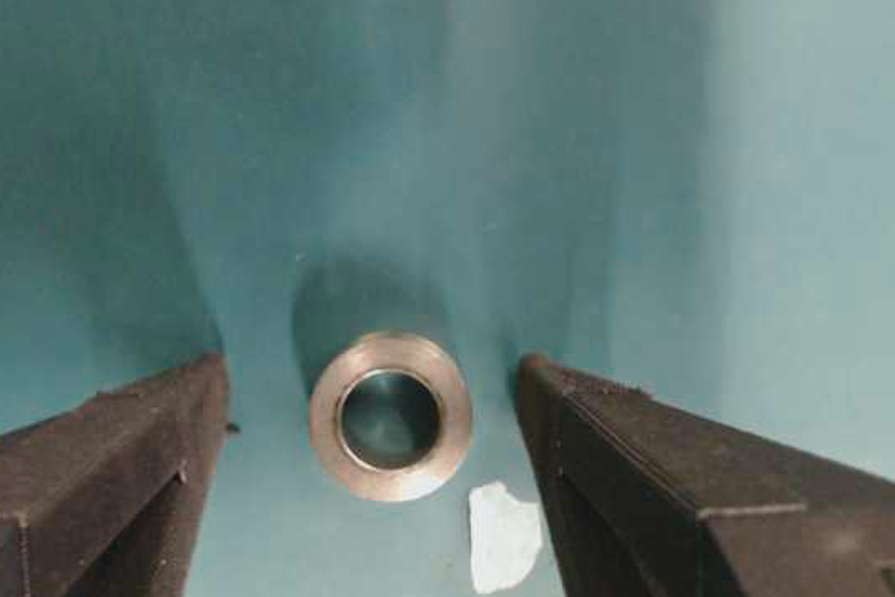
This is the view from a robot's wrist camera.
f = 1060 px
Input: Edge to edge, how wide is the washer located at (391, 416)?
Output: 2.3 centimetres
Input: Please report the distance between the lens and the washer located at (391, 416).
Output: 16.0 centimetres
